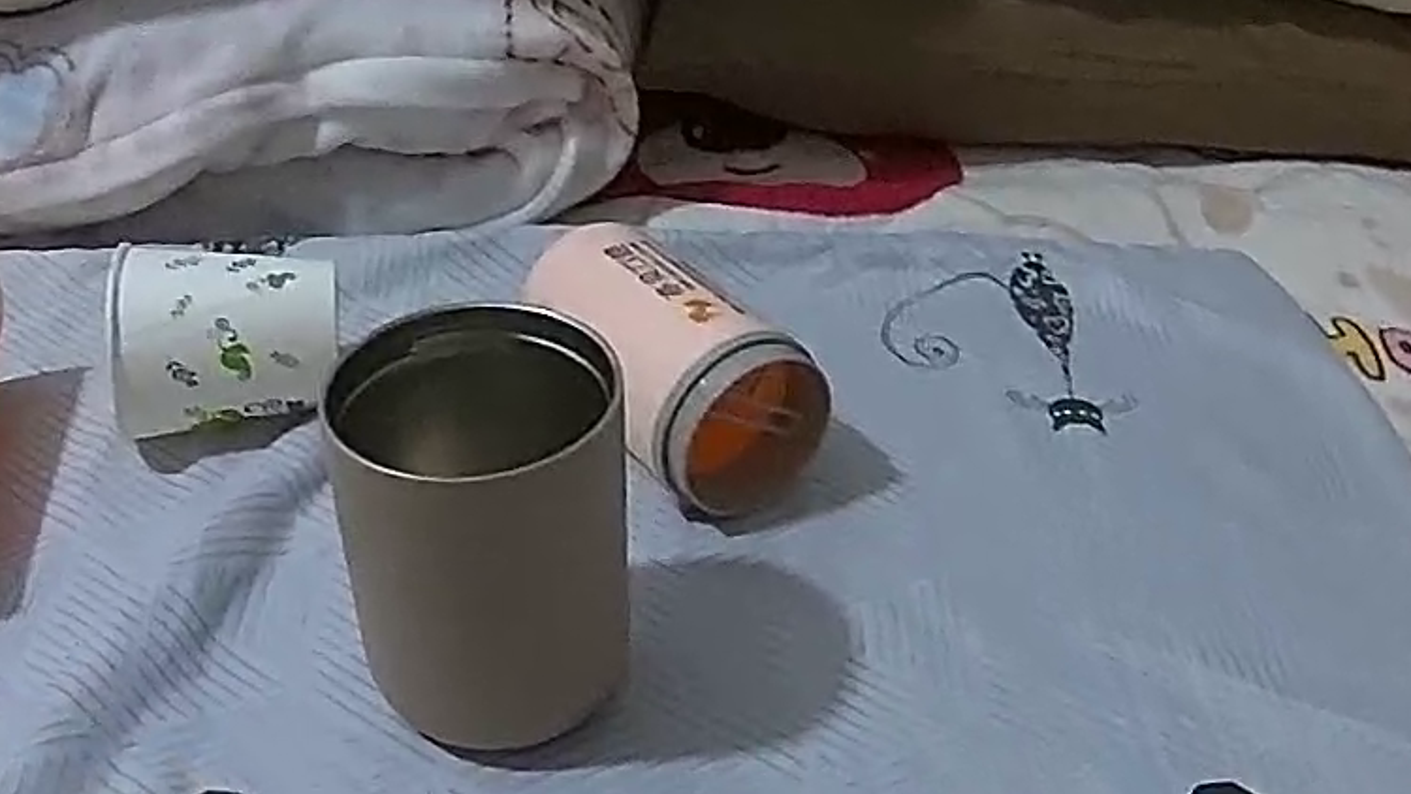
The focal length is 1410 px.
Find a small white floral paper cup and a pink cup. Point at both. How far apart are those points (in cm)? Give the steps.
Small white floral paper cup: pixel (219, 337), depth ≈ 45.8 cm
Pink cup: pixel (689, 365), depth ≈ 43.2 cm
Offset in the image plane ≈ 16.2 cm
Depth offset = 45.8 − 43.2 = 2.6 cm
Straight-line distance = √(offset in the image plane² + depth offset²) = √(16.2² + 2.6²) = 16.4 cm
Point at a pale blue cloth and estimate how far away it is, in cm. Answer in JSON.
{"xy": [922, 666], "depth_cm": 41.5}
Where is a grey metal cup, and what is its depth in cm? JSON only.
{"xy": [482, 527], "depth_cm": 32.8}
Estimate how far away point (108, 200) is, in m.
0.57
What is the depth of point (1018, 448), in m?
0.50
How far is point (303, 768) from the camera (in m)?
0.38
